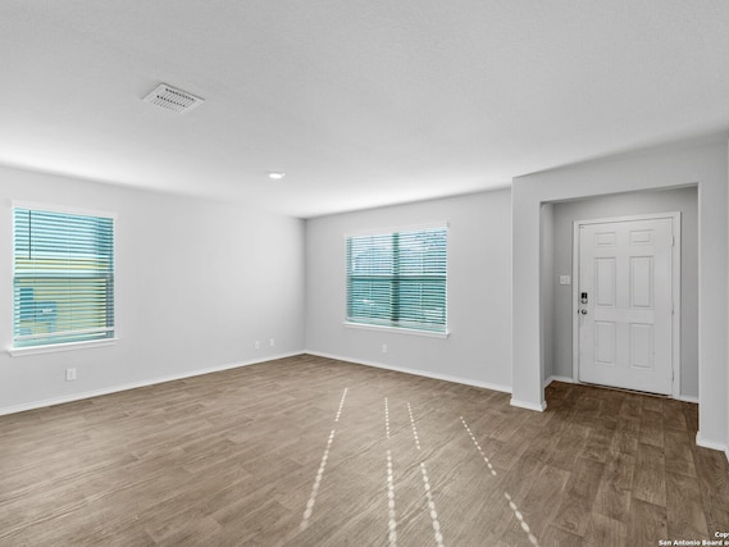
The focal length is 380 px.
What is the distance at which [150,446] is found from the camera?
9.92ft

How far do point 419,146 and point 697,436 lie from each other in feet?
10.6

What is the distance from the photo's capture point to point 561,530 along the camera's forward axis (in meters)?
2.05

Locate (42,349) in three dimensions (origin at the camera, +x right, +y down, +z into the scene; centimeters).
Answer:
(-336, 79, 390)

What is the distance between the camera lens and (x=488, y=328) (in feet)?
15.6

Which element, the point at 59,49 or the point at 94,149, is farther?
the point at 94,149

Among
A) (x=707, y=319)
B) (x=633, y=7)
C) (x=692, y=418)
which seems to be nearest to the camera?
(x=633, y=7)

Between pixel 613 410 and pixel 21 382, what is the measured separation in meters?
6.02

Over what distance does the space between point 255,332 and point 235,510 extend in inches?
155

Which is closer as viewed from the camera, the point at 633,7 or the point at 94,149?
the point at 633,7

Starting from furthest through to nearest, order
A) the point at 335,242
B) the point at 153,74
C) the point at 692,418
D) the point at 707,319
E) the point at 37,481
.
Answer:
the point at 335,242 > the point at 692,418 > the point at 707,319 > the point at 37,481 > the point at 153,74

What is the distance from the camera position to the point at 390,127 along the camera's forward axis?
2.71 metres

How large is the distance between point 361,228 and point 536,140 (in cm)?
339

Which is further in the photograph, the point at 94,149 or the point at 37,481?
the point at 94,149

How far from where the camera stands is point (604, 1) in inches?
57.6

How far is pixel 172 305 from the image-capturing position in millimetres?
4987

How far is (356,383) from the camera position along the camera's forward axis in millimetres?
4870

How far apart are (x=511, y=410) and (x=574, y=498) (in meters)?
1.56

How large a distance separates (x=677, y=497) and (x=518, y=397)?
5.64ft

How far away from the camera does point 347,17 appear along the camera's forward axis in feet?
5.03

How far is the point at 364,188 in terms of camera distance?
455cm

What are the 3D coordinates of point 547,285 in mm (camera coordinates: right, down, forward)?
(2290, 145, 4775)

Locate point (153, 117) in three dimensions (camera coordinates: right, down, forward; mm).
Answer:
(-1415, -1044, 2507)
